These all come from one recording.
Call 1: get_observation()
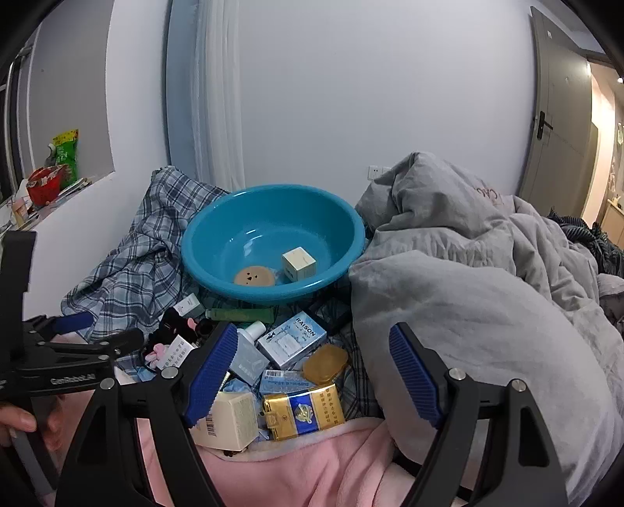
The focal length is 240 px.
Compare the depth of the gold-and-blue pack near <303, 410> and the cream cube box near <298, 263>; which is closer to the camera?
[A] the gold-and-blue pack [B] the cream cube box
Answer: [A] the gold-and-blue pack
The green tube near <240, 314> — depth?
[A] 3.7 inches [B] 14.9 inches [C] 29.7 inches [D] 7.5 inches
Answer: [B] 14.9 inches
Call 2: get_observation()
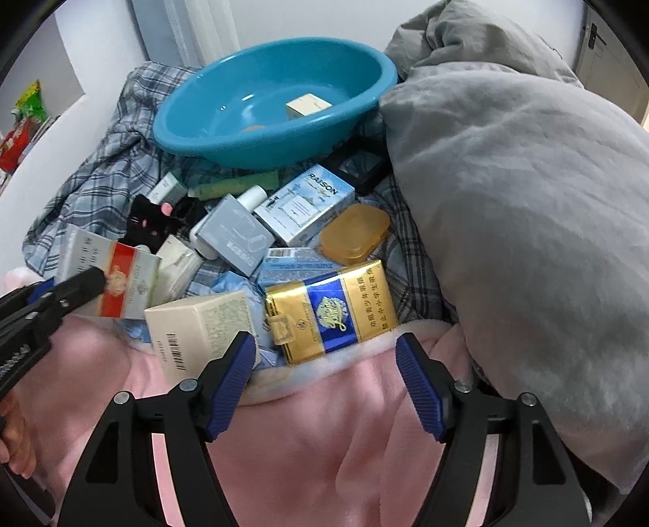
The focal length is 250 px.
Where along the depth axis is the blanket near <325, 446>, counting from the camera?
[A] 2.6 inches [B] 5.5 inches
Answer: [B] 5.5 inches
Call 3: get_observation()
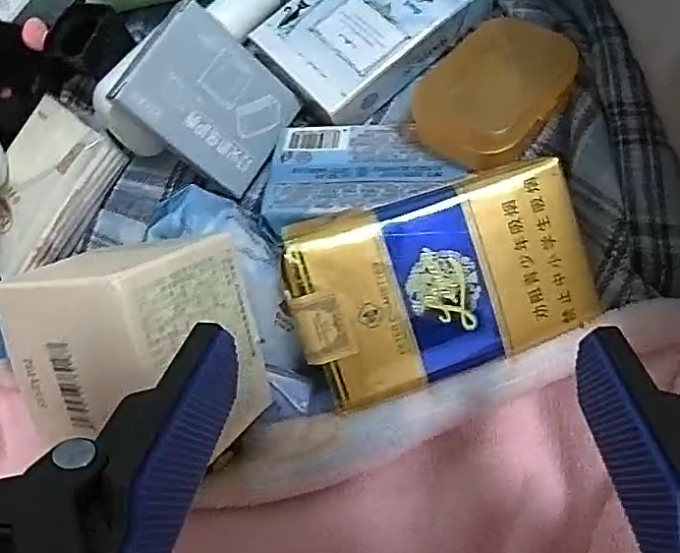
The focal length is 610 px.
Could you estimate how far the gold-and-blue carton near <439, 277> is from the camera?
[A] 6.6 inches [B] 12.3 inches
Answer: [A] 6.6 inches
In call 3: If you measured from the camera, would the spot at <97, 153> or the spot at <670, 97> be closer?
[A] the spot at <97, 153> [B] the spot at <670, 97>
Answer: [B] the spot at <670, 97>
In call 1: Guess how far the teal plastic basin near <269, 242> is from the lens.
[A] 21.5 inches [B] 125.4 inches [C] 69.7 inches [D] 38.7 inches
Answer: [A] 21.5 inches
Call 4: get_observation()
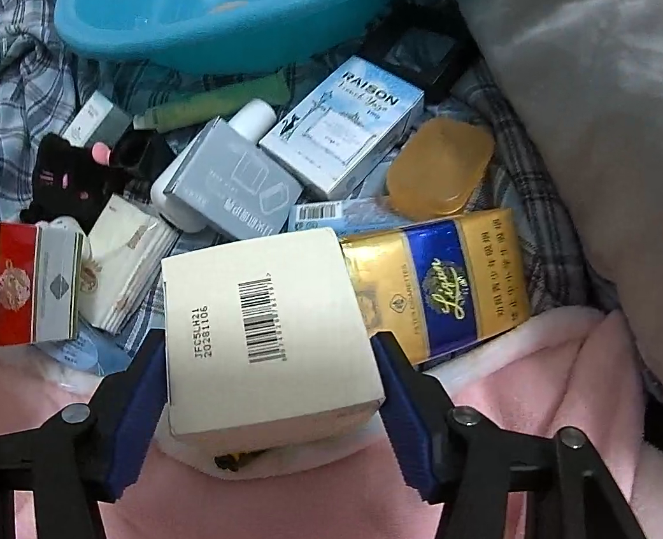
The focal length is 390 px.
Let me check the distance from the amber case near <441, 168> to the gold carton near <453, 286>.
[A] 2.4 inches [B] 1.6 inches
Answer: [A] 2.4 inches
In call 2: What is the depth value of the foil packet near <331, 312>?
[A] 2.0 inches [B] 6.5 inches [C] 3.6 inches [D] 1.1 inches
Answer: [B] 6.5 inches
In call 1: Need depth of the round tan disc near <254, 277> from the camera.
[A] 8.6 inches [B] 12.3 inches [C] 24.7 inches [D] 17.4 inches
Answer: [D] 17.4 inches
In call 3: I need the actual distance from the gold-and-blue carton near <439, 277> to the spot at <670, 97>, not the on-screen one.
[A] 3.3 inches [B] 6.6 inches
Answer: [A] 3.3 inches
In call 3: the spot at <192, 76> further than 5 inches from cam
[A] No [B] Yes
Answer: [B] Yes
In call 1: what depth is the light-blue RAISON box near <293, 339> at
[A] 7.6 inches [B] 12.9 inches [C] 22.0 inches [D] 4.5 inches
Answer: [B] 12.9 inches
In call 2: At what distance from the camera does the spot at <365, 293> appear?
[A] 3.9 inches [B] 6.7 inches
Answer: [B] 6.7 inches
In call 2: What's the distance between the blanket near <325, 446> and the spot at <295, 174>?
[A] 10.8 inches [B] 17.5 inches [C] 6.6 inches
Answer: [A] 10.8 inches
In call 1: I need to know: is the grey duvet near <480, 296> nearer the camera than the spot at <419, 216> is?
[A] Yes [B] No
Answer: [A] Yes
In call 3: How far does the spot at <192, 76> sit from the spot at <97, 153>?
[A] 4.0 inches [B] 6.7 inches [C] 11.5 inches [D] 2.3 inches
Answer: [D] 2.3 inches
